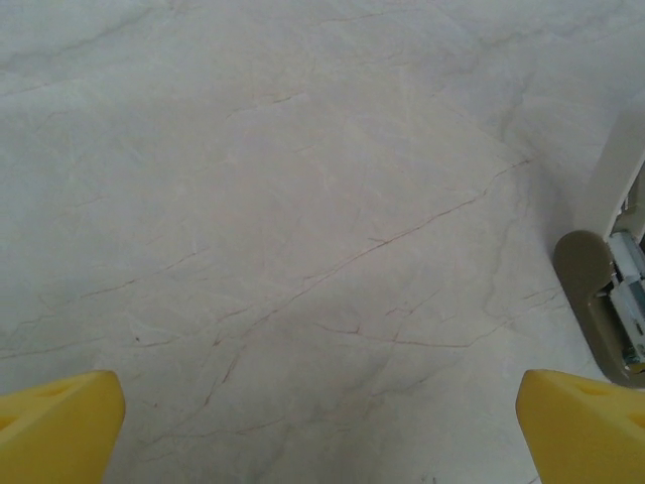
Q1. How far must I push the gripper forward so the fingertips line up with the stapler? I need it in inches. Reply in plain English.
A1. 2.8in in the pointing direction.

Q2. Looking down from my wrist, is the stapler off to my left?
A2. no

